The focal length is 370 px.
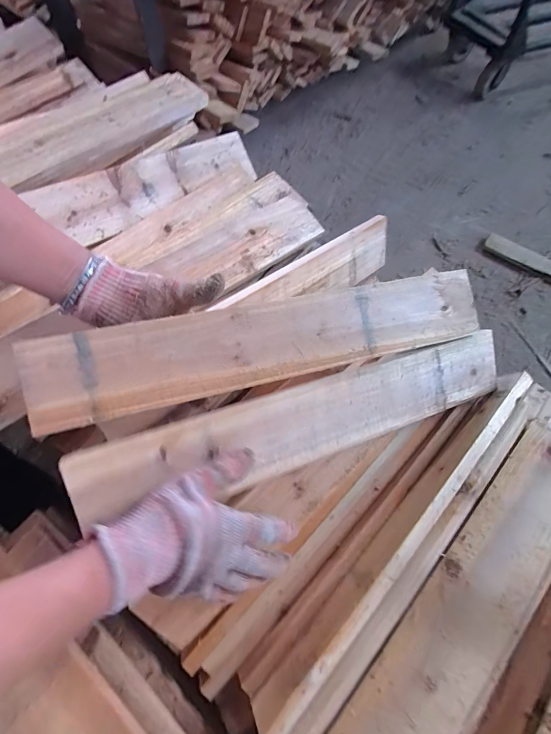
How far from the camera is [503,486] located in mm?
457

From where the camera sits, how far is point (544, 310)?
1.01 m

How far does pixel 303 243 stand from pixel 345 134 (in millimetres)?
922

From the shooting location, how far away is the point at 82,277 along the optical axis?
0.36 metres

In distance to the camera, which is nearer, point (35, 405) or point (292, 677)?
point (35, 405)

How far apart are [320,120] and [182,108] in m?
0.92

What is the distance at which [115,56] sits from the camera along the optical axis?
3.308ft

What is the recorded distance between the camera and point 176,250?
0.52 metres

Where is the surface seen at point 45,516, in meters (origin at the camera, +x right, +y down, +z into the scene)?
(-0.292, 0.190, 0.473)

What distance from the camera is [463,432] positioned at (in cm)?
47.4

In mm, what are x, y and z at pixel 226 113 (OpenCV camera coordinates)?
(-126, -651, 956)

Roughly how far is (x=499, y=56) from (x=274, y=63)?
0.64 meters

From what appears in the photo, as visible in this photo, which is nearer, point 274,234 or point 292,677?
point 292,677

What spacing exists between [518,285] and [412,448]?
77.8 cm

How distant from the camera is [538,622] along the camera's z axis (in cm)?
41.4

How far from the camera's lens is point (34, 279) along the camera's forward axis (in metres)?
0.34

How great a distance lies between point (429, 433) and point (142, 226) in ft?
1.65

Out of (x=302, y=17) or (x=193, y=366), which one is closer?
(x=193, y=366)

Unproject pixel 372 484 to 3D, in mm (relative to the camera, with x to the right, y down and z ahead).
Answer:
(123, 150, 474)

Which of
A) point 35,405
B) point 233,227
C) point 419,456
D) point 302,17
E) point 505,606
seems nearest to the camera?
point 35,405

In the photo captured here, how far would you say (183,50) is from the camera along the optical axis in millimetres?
868

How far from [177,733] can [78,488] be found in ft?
0.90

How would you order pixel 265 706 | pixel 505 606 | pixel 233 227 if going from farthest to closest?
pixel 233 227
pixel 505 606
pixel 265 706
